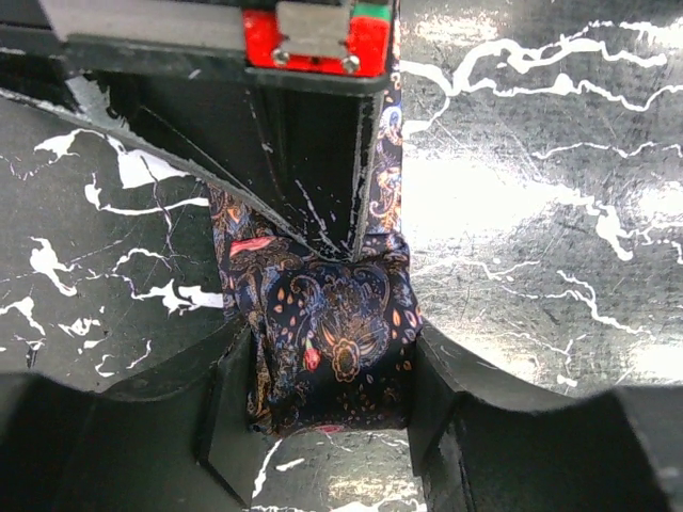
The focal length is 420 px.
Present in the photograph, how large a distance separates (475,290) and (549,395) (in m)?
0.089

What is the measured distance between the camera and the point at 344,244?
0.119 meters

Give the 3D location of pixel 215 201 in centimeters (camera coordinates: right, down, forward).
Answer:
(-4.3, -2.0, 14.0)

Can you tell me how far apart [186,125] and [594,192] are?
14.7cm

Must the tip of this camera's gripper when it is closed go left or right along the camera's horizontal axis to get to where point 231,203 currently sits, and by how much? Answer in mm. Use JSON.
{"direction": "left", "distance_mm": 35}

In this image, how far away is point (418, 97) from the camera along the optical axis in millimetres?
150

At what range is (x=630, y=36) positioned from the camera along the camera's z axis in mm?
153

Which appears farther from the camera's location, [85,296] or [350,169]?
[85,296]

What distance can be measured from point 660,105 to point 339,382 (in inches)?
6.25

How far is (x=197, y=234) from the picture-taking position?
0.150 m

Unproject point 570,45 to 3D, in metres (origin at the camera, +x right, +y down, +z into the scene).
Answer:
(0.084, -0.079, 0.152)

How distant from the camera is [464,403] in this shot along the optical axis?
0.229 ft

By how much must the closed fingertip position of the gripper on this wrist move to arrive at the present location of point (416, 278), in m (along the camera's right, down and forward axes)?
(0.030, -0.012, 0.008)

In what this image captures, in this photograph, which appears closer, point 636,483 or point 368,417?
point 636,483

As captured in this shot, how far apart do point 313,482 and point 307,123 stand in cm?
13.9

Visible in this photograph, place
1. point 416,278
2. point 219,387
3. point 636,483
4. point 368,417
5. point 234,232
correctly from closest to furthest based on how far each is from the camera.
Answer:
point 636,483 → point 219,387 → point 368,417 → point 234,232 → point 416,278

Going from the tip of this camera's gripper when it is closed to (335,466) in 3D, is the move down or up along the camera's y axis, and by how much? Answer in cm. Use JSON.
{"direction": "down", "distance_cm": 6.2}

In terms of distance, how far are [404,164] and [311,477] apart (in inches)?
4.95

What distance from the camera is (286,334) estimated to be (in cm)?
11.2

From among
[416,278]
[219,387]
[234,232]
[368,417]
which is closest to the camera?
[219,387]

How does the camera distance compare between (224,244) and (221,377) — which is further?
(224,244)

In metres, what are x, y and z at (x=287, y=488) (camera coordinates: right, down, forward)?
(-0.022, 0.090, 0.162)

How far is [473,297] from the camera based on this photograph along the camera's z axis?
0.159 meters

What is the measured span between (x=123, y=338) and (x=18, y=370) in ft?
0.131

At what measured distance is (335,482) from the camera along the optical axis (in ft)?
0.536

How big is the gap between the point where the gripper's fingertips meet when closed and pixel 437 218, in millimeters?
51

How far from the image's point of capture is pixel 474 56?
150 millimetres
